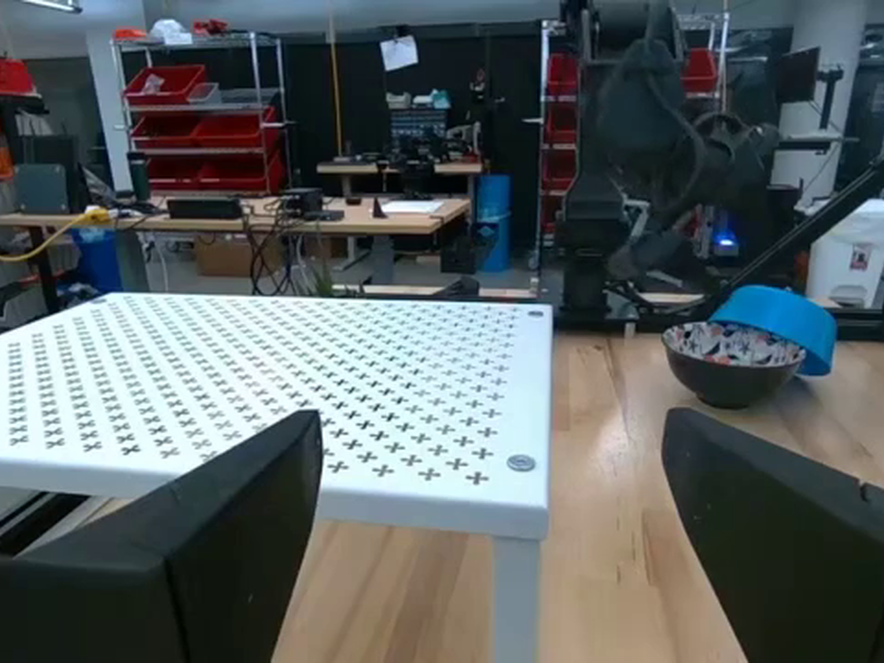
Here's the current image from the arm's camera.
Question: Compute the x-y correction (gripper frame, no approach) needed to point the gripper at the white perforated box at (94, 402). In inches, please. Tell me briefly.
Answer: Shift 6.4 inches to the left and 2.3 inches down.

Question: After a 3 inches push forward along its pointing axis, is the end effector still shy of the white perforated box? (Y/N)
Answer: Y.

